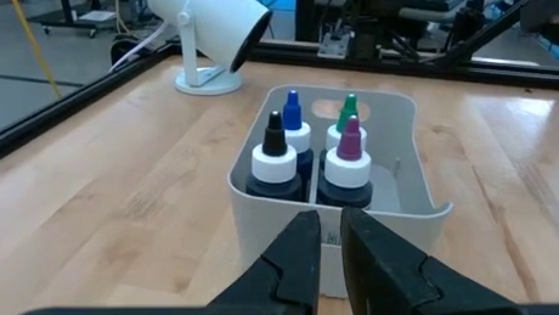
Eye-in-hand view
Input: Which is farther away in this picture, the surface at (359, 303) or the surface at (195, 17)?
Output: The surface at (195, 17).
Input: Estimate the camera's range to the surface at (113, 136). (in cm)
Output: 47.1 centimeters.
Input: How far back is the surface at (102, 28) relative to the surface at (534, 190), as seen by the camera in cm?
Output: 316.7 centimeters.
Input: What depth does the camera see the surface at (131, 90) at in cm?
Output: 59.4 centimeters.
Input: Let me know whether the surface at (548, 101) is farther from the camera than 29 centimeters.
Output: Yes.
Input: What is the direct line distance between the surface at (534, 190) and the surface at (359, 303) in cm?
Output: 39.6 centimeters.
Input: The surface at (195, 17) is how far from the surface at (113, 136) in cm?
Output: 19.6 centimeters.
